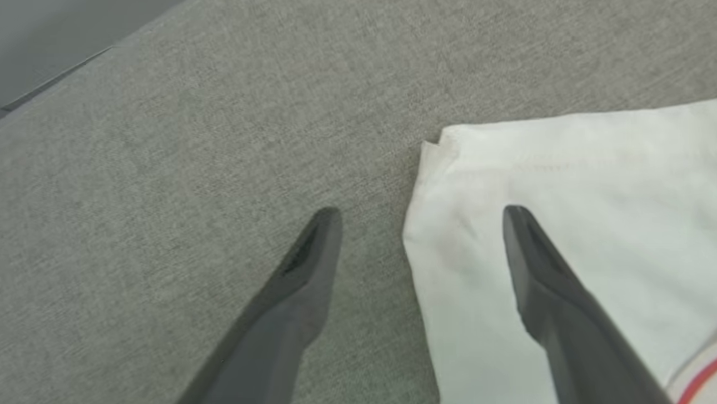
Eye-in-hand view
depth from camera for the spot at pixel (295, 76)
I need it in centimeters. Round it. about 14 cm
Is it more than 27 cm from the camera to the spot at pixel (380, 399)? no
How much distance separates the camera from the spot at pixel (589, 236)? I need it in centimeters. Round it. about 12 cm
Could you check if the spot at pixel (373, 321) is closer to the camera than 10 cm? no
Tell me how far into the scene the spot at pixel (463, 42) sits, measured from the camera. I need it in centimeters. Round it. about 13 cm
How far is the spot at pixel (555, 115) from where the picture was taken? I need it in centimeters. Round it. about 13 cm
